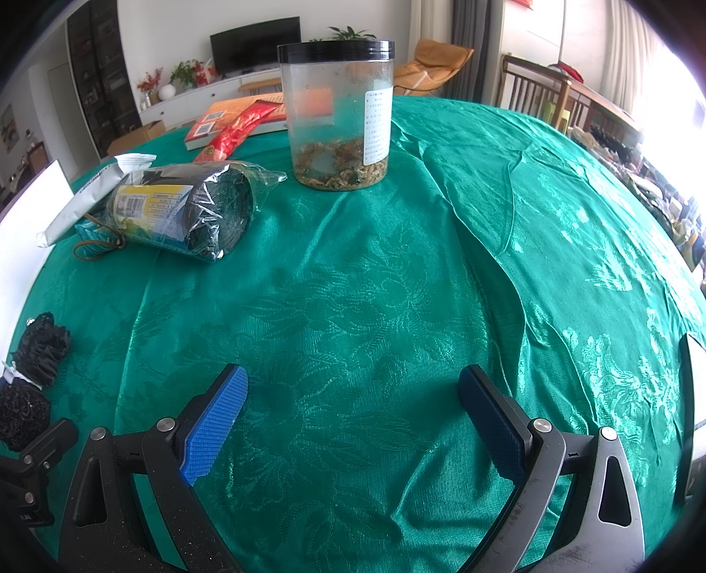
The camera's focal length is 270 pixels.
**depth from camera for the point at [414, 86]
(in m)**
Somewhere near 1.304 meters.

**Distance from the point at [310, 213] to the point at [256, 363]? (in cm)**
My estimate is 11.1 centimeters.

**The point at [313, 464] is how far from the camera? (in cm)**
The point at [313, 464] sits about 9.2 centimeters away.

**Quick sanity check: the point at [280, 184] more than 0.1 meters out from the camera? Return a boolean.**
true

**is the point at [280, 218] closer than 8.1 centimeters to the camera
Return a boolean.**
false

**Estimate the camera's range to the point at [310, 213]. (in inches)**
Approximately 7.3 inches.

